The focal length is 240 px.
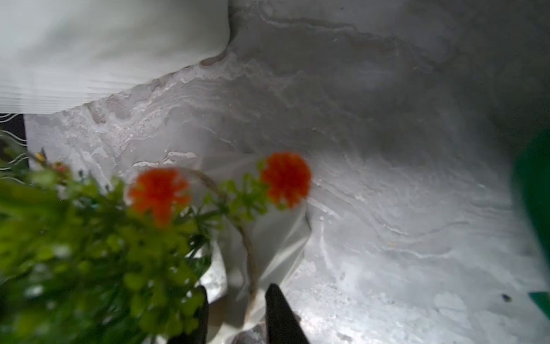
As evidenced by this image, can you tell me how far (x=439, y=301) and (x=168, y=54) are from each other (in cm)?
20.0

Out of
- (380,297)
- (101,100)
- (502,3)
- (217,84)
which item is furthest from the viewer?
(101,100)

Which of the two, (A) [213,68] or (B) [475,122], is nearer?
(B) [475,122]

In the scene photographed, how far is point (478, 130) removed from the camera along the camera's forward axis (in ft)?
0.393

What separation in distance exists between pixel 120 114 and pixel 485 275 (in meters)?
0.295

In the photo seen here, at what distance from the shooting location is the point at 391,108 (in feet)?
0.432

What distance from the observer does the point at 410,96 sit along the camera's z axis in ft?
0.420

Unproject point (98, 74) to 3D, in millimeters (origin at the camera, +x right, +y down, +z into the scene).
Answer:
(-125, -64, 150)

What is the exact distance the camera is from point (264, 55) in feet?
0.514

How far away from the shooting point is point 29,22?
81 millimetres

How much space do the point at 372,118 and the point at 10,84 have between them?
226 mm

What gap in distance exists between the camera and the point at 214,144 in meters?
0.181

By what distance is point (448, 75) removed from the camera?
12.1 cm

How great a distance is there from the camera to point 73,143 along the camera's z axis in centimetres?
27.7

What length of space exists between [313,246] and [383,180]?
2.19 inches

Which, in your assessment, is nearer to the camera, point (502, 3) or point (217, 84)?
point (502, 3)

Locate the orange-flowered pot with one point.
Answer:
(276, 243)

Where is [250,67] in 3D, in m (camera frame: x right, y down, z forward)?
(-0.018, -0.067, 0.162)
